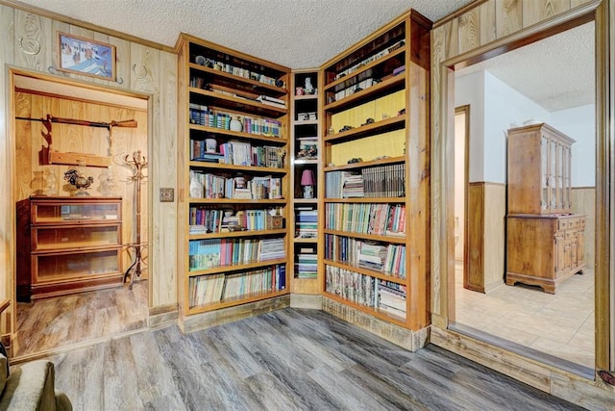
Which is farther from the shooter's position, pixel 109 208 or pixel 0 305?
pixel 109 208

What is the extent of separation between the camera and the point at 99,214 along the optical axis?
382 centimetres

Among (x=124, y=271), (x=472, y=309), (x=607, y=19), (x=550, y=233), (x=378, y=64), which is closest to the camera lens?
(x=607, y=19)

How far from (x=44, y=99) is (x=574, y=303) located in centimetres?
672

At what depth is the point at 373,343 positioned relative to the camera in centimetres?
234

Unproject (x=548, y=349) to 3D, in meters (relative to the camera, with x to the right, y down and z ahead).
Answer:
(1.76, 1.05, 2.08)

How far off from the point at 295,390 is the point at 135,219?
3585mm

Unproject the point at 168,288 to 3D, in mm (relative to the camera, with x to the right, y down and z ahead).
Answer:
(-1317, 784, 2705)

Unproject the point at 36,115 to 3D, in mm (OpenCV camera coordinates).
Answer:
(-3405, -1125, 3590)

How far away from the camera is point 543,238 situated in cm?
349

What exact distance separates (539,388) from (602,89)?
1.78 m

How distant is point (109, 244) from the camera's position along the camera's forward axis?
3809mm

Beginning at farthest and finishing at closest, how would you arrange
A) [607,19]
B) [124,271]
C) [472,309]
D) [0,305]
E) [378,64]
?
[124,271] → [472,309] → [378,64] → [0,305] → [607,19]

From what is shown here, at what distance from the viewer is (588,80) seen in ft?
12.2

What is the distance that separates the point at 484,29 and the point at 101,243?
4.71 meters

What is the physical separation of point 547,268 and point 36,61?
5424 mm

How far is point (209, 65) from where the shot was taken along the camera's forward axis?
8.96 feet

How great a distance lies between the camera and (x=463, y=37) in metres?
2.14

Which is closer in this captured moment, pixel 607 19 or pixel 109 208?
pixel 607 19

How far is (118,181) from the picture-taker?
408 centimetres

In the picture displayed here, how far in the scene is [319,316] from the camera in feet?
9.46

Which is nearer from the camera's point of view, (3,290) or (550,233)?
(3,290)

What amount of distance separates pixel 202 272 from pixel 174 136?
1311 millimetres
